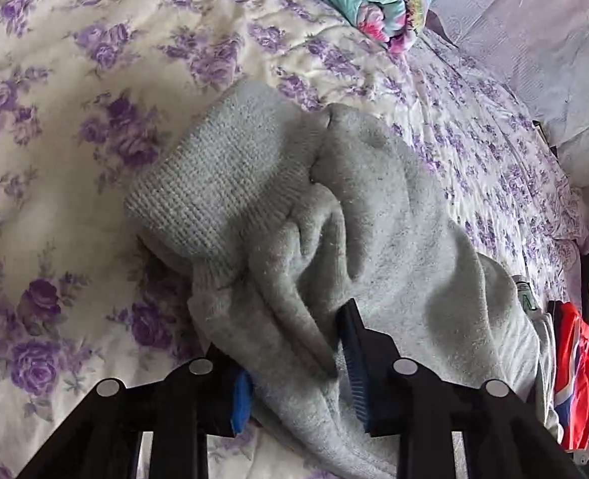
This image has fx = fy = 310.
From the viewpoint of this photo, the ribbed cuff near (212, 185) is 8.8 centimeters away.
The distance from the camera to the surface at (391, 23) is 36.0 centimeters.
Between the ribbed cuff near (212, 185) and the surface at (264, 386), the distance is 6.5 centimeters.
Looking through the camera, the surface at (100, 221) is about 11.1 centimeters away.
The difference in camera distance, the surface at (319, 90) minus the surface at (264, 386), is 15.5 centimeters.
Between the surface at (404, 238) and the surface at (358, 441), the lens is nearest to the surface at (358, 441).
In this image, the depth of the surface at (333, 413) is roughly 10.0 centimeters.
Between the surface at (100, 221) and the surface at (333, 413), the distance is 11.9 centimeters.
